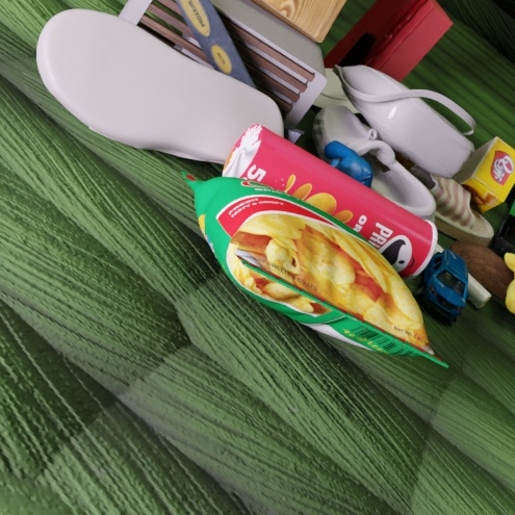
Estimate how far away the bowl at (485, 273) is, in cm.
126.2
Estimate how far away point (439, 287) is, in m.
1.06
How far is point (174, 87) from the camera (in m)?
0.90
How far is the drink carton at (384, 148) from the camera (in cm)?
144.7
